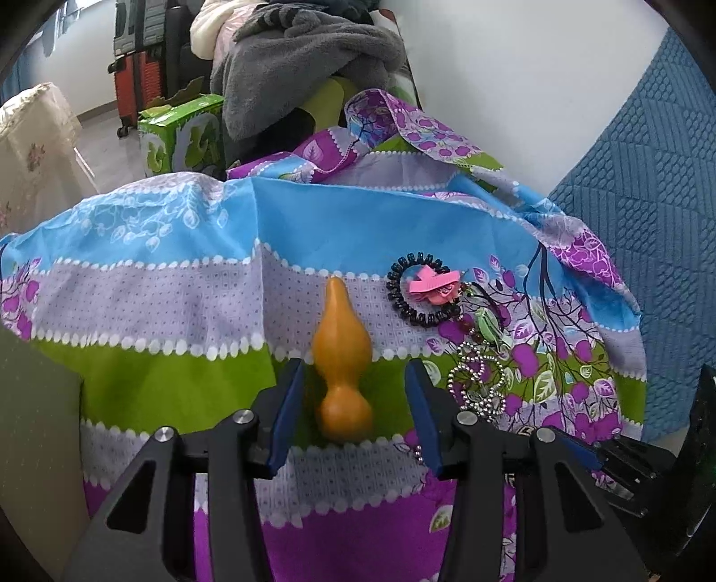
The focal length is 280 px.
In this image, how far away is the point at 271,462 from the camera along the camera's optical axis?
0.063 meters

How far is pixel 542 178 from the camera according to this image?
1.099 ft

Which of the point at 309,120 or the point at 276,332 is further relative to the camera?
the point at 309,120

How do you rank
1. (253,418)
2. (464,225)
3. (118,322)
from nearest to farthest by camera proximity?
(253,418), (118,322), (464,225)

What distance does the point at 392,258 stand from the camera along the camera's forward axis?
0.626 feet

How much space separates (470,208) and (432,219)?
4.3 cm

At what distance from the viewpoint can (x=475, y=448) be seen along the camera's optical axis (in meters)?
0.062

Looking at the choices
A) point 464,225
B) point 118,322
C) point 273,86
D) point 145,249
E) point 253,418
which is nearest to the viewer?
point 253,418

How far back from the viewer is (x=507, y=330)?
189 mm

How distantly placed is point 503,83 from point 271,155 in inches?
17.48

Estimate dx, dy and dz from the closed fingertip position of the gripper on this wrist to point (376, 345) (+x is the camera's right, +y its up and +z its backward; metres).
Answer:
(0.012, 0.006, -0.024)

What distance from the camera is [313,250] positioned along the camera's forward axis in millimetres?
171

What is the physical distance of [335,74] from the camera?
329 millimetres

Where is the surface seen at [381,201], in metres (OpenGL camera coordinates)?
(0.019, 0.068, -0.191)

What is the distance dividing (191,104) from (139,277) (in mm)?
505

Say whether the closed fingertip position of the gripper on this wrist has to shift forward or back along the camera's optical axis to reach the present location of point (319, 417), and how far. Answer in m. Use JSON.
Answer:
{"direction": "back", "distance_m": 0.019}

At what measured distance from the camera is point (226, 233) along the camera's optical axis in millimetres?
152

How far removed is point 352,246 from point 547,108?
1.345ft

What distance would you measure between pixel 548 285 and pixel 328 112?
40.8 cm

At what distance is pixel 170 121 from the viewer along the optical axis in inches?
13.46

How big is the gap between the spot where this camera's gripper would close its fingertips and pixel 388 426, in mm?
38

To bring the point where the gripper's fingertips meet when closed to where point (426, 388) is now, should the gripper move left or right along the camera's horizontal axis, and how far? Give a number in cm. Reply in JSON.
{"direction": "right", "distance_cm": 2.7}

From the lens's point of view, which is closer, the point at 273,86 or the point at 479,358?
the point at 479,358

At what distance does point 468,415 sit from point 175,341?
5.35 inches

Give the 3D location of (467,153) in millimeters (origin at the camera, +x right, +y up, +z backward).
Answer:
(162, 203, -334)

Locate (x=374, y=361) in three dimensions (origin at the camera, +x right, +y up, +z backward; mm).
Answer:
(11, -36, -149)

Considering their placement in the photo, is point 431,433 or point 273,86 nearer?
point 431,433
